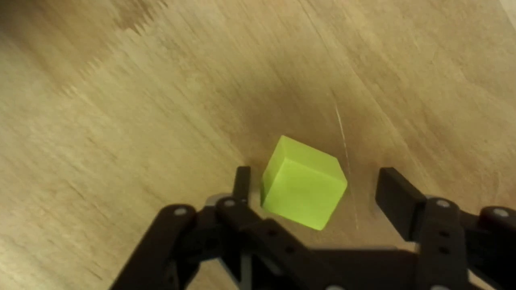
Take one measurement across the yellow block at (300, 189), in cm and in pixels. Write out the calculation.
Real size ≈ 4.1 cm
Endpoints: (288, 219), (318, 149)
Size in pixels = √((318 − 288)² + (219 − 149)²) = 76 px
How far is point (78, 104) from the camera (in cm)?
15.1
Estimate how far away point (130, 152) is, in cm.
15.9
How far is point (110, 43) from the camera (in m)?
0.14
